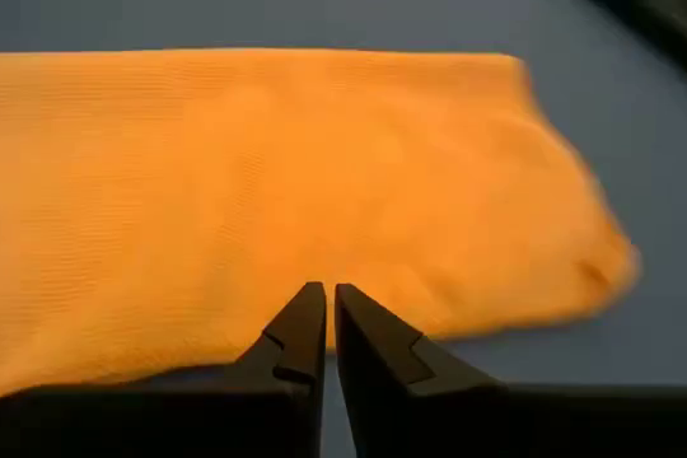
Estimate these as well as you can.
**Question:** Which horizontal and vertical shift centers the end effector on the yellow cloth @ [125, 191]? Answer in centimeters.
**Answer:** 7.7 to the left and 1.2 up

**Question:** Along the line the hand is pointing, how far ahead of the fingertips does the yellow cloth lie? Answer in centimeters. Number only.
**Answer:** 6.8

